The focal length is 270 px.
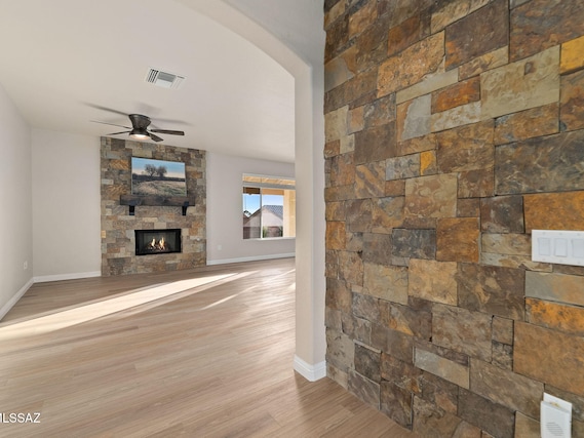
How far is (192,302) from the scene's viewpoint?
3450 mm

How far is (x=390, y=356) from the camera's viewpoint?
148 cm

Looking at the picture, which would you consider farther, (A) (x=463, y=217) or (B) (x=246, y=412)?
(B) (x=246, y=412)

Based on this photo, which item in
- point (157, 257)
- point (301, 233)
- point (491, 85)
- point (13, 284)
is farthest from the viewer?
point (157, 257)

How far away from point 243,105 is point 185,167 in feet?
8.95

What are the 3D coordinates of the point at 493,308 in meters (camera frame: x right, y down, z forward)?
(0.81, 0.36, 1.12)

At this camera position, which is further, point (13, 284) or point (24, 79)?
point (13, 284)

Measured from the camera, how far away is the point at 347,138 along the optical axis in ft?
5.59

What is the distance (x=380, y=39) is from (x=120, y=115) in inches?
152

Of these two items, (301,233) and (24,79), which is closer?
(301,233)

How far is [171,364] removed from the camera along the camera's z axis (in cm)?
197

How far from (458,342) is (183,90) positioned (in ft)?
11.5

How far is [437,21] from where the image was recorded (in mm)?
1281

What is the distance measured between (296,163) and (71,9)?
79.0 inches

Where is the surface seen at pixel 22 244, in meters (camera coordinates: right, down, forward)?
(-3.95, 0.38, 3.69)

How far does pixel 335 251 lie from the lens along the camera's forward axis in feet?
5.95

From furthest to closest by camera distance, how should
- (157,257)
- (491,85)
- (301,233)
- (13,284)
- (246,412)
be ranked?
(157,257) → (13,284) → (301,233) → (246,412) → (491,85)

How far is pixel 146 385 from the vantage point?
1720 millimetres

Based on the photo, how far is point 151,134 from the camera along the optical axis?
4.00 m

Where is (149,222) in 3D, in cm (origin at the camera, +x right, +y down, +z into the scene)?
(-298, 7, 539)

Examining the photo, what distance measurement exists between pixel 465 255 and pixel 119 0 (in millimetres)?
2680

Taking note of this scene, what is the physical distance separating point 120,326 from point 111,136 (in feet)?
12.7

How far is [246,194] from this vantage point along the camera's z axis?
22.3 feet
